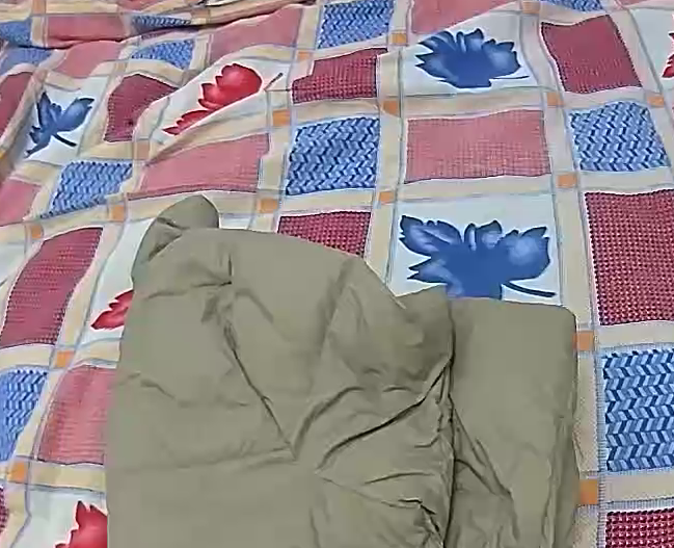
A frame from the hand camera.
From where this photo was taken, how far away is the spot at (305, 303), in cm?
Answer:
Close to 39 cm.
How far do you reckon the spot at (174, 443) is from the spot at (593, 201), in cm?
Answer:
The distance is about 43 cm.
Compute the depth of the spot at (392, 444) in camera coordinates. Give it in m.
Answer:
Estimated at 0.36 m.
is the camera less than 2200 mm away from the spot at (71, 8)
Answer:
yep
